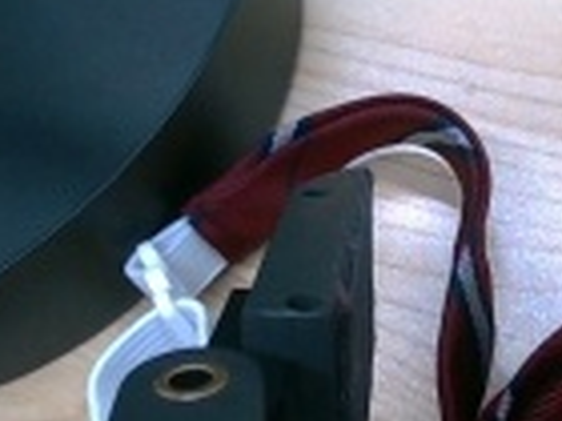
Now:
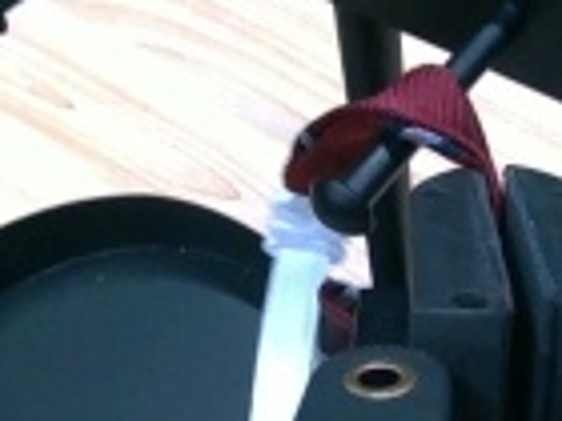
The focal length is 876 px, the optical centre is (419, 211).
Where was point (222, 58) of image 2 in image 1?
out of view
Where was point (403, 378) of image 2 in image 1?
on the gripper
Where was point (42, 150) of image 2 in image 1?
out of view
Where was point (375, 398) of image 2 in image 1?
on the gripper
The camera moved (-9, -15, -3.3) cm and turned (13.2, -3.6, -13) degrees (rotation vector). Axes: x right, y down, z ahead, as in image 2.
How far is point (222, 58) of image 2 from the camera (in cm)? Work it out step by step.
Same point in image 1: out of view, so can't triangulate
Depth ≈ 40.4 cm
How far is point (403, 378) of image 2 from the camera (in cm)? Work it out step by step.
Same point in image 1: it moves with the camera, so can't triangulate
Depth ≈ 7.2 cm
